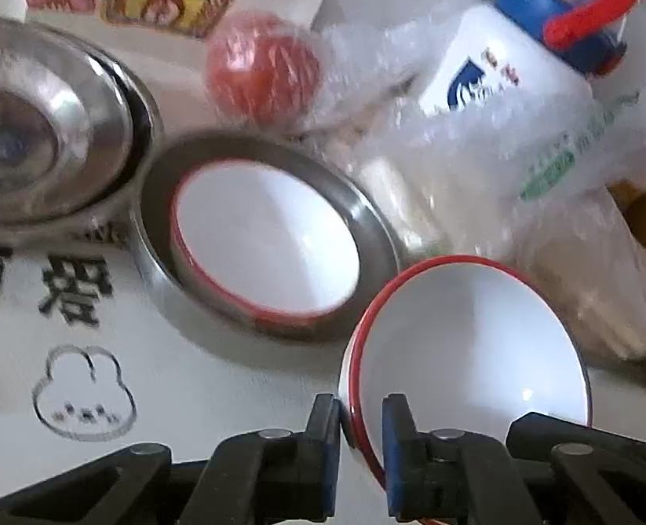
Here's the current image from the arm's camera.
### What's the spatial distance between the spot at pixel (334, 131) and the spot at pixel (407, 467)? Measure in inches.
11 inches

### What's the spatial distance between the spot at pixel (220, 374) and the spot at pixel (27, 484)? Measure in inches.
4 inches

### What's the spatial distance between the spot at pixel (400, 203) and the spot at pixel (151, 251)? Measure in inches.
5 inches

### How far back from the lens is the spot at pixel (151, 251)? Measure in inches.
8 inches

### In terms of distance to the camera, which is greater: the spot at pixel (400, 203) or the spot at pixel (407, 467)?
The spot at pixel (400, 203)

### Depth order question: does the spot at pixel (85, 204) come after the spot at pixel (334, 131) going away from the camera? Yes or no?
No

### For this image, determine the depth of the spot at pixel (220, 374). Measure in inches.
10 inches

### Let me know the depth of the spot at pixel (27, 484). Measure in inches.
7 inches

